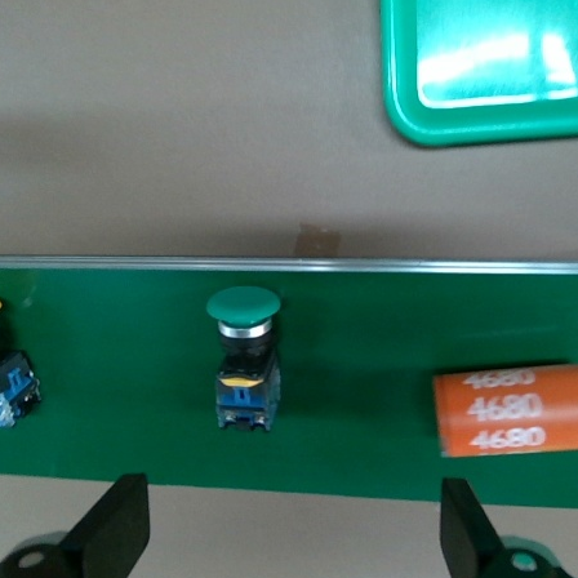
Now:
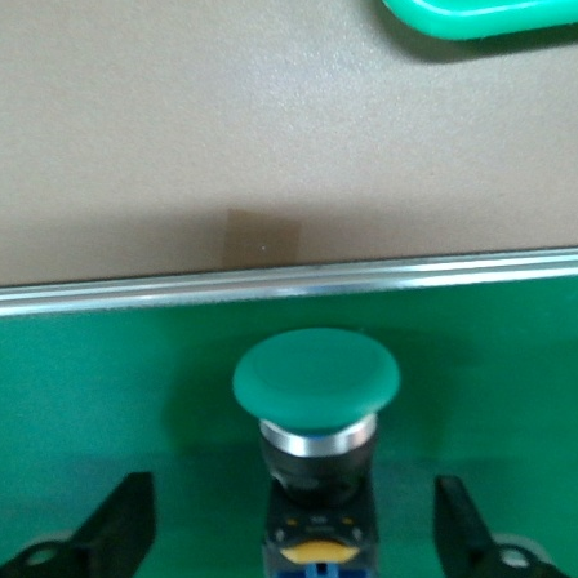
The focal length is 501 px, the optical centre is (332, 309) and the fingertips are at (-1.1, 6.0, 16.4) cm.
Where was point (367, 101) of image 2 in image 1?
[382, 169]
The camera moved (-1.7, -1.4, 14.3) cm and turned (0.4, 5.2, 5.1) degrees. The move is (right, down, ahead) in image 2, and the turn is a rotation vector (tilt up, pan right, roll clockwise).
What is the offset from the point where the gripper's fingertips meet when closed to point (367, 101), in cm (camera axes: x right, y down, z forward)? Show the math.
Same point in image 1: (382, 169)
Lens distortion: small
Corrected for the turn = (382, 169) rotated by (-0.4, -5.2, -5.1) degrees = (324, 171)
Disparity in y = 171 − 101 = 70 px
Pixels from centre = 171 − 309 = -138 px
Depth = (focal length × move down − pixels from centre × move ahead) / disparity = (501 × (-1.4) − (-138) × 14.3) / 70 = (-701.4 − (-1973.4)) / 70 = 1272 / 70 = 18.2 cm
Right of the camera = (x − centre x) × depth / focal length = (367 − 332) × 18.2 / 501 = 1.3 cm
Down from the camera = (y − centre y) × depth / focal length = (101 − 309) × 18.2 / 501 = -7.6 cm
From the fingertips = (right, down, depth) − fingertips = (1.3, -7.6, 18.2) − (-1.1, 6.0, 16.4) = (2.4, -13.6, 1.8) cm
Between the fingers? no
